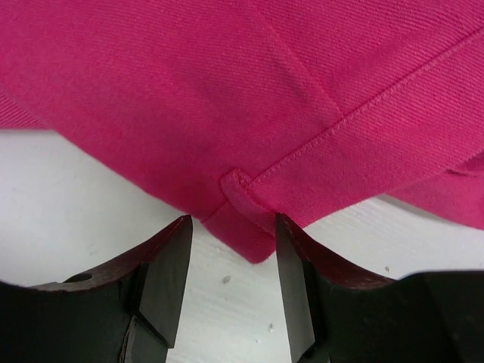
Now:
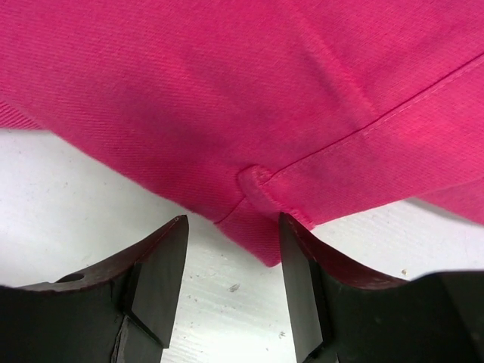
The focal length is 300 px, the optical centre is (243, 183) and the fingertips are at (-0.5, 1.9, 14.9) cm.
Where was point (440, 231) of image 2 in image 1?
[420, 229]
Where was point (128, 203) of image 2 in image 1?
[122, 200]
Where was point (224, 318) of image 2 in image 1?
[216, 308]
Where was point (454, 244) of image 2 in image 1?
[432, 242]
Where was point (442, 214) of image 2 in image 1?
[414, 211]
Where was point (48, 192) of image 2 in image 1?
[48, 190]
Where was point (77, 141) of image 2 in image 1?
[76, 139]
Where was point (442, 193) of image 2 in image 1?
[409, 189]
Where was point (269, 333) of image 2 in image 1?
[259, 325]
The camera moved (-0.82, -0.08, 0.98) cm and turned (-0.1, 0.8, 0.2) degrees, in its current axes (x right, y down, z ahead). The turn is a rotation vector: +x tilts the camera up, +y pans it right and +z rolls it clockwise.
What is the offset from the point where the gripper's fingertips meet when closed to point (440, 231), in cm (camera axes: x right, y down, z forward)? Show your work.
Match in image 1: (420, 229)
Lens distortion: small
With the camera's turn undone = (420, 229) rotated by (0.1, -0.8, -0.2) degrees = (415, 227)
Disparity in x = 415 − 440 = -25 px
Pixels from centre = 415 − 243 = 172 px
Depth = (focal length × move right − pixels from centre × move ahead) / disparity = (300 × (-0.82) − 172 × 0.98) / (-25) = (-246 − 168.56) / (-25) = -414.56 / (-25) = 16.6 cm
Right of the camera ≈ 11.1 cm
Down from the camera ≈ 2.7 cm
From the fingertips = (right, down, depth) − fingertips = (11.1, 2.7, 16.6) − (-0.5, 1.9, 14.9) = (11.6, 0.8, 1.7) cm
Between the fingers? no
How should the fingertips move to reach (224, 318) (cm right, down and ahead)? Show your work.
Match in image 1: (216, 308)
Lens distortion: small
With the camera's turn undone = (216, 308) rotated by (0.1, -0.8, -0.2) degrees = (212, 308)
Disparity in x = 212 − 224 = -12 px
Pixels from centre = 212 − 243 = -31 px
Depth = (focal length × move right − pixels from centre × move ahead) / disparity = (300 × (-0.82) − (-31) × 0.98) / (-12) = (-246 − (-30.38)) / (-12) = -215.62 / (-12) = 18.0 cm
Right of the camera = (x − centre x) × depth / focal length = (224 − 243) × 18.0 / 300 = -1.1 cm
Down from the camera = (y − centre y) × depth / focal length = (318 − 183) × 18.0 / 300 = 8.1 cm
From the fingertips = (right, down, depth) − fingertips = (-1.1, 8.1, 18.0) − (-0.5, 1.9, 14.9) = (-0.6, 6.2, 3.1) cm
Between the fingers? no
